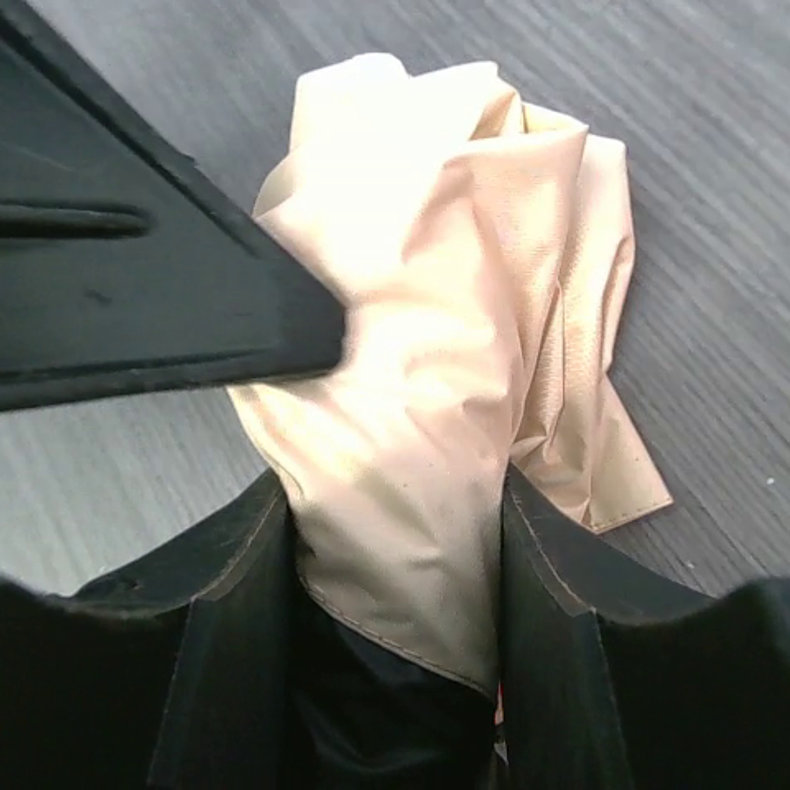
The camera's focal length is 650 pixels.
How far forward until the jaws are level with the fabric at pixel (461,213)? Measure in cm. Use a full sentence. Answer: The remaining forward travel before the fingers are even with the fabric at pixel (461,213) is 1.8 centimetres.
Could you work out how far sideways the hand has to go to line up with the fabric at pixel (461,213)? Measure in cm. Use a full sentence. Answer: For the fingers to line up with the fabric at pixel (461,213), the hand should shift 1.1 centimetres to the right.
